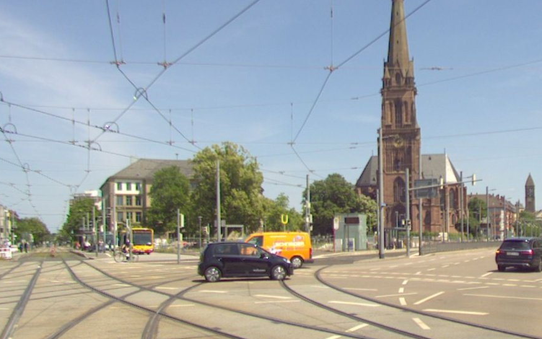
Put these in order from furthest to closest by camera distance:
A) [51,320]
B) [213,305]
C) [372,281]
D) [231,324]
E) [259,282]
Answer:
[259,282] → [372,281] → [213,305] → [51,320] → [231,324]

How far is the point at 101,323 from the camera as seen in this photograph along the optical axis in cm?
1142

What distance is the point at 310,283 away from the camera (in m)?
19.9

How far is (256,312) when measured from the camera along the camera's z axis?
41.3 feet

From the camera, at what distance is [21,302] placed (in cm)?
1652

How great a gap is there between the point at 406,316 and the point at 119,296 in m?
9.23

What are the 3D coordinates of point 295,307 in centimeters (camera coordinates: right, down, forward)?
(52, 284, 1306)

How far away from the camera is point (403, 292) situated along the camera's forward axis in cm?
1566

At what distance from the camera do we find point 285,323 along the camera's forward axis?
34.6 feet

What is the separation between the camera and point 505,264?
23874mm

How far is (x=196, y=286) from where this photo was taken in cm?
1979

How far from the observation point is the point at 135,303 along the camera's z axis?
15173mm

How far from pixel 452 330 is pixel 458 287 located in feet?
24.8

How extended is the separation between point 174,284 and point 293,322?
11122mm

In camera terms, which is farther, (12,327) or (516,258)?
(516,258)

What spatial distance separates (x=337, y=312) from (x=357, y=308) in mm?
712

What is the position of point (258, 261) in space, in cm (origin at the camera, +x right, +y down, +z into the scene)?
(-41, 332, 2320)

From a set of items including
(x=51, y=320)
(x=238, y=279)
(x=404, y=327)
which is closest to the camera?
(x=404, y=327)

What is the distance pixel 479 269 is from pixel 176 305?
48.8 ft

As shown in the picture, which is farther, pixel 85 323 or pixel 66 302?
pixel 66 302

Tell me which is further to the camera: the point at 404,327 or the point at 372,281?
the point at 372,281

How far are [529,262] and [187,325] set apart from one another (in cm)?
1745

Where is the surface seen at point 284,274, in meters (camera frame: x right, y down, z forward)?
(0.57, 4.22, 25.53)
